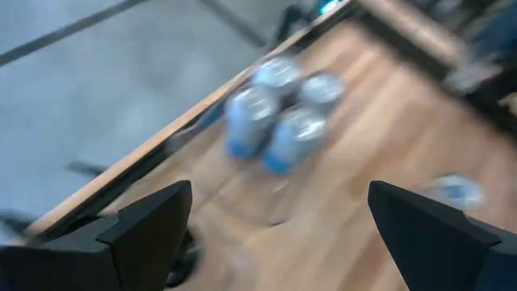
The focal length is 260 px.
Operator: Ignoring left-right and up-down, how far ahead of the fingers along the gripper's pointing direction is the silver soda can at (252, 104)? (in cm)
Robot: Approximately 22.4 cm.
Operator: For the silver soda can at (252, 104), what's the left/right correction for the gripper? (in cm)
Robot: 2.1 cm to the left.
